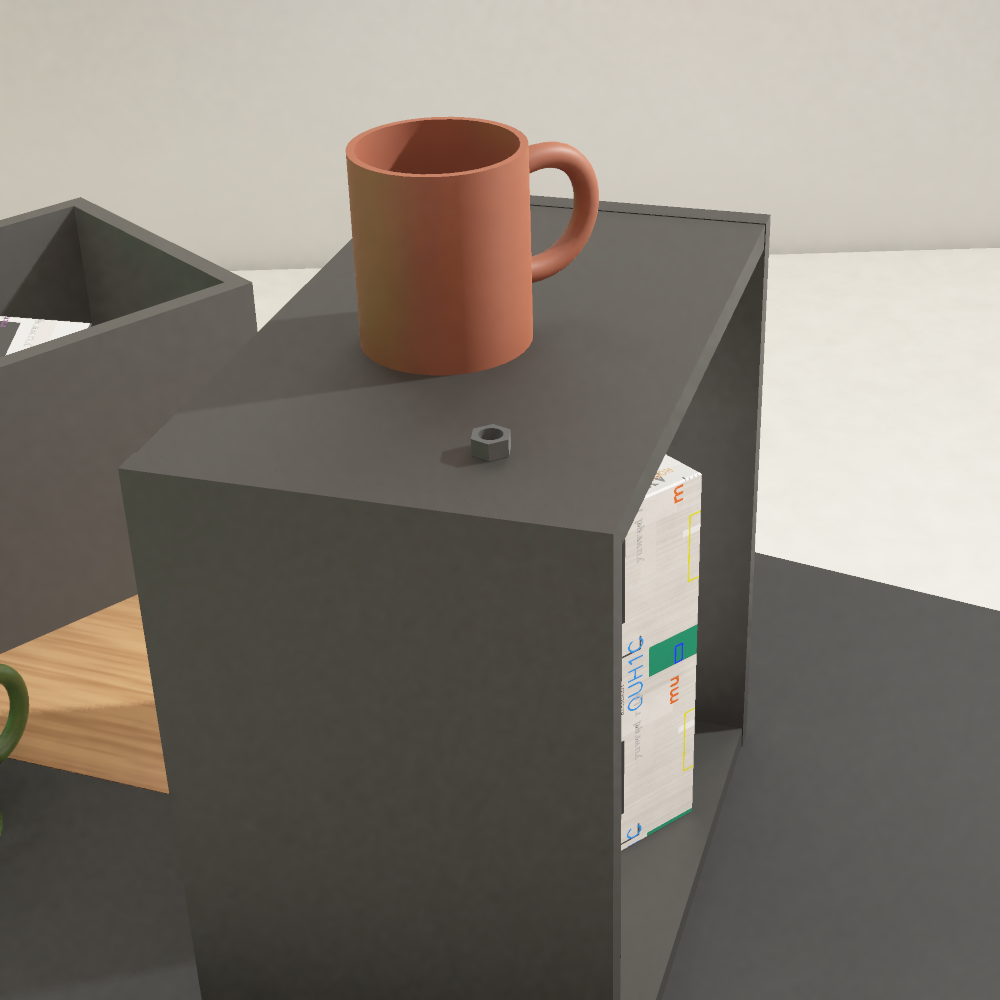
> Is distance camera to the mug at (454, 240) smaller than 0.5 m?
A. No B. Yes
A
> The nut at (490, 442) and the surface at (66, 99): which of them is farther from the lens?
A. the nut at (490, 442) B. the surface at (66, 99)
B
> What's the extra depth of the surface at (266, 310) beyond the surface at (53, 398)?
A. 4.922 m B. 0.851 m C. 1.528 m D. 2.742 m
D
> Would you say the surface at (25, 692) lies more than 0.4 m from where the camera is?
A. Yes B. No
A
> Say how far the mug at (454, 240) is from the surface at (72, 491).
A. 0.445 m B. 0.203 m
A
